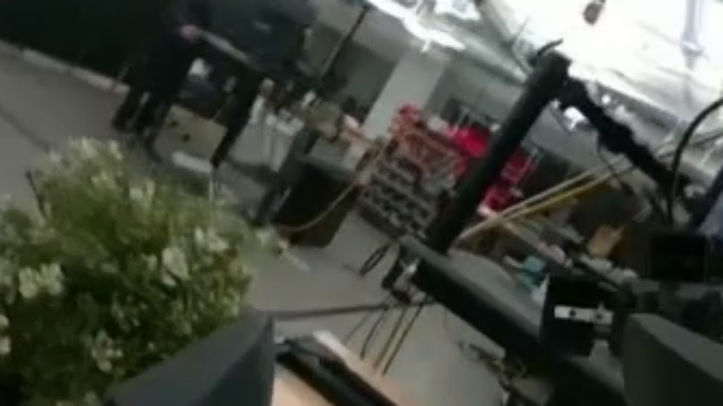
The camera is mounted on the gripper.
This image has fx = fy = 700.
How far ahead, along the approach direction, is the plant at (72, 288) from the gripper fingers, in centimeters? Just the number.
22.2

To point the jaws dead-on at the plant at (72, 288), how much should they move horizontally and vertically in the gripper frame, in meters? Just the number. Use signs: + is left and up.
(0.170, -0.097)

